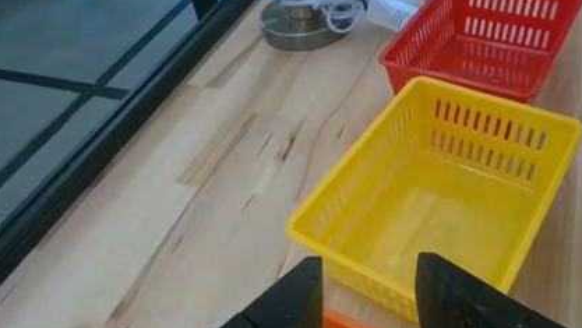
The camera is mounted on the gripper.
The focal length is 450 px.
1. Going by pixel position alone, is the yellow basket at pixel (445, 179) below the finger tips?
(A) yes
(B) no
B
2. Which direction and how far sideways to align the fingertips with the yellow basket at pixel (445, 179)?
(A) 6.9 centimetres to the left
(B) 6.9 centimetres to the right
B
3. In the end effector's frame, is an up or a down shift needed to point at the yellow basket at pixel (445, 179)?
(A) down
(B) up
A
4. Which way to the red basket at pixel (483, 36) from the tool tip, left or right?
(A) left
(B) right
B
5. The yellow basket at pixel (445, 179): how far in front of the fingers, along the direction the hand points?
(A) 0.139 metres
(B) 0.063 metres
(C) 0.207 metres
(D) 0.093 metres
C
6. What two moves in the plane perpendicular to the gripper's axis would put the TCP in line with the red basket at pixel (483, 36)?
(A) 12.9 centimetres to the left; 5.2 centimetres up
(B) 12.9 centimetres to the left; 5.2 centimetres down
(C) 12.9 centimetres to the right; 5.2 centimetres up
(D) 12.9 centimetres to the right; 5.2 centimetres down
C
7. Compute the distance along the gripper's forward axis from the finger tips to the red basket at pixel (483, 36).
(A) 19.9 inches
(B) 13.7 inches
B
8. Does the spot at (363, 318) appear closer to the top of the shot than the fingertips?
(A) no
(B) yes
A
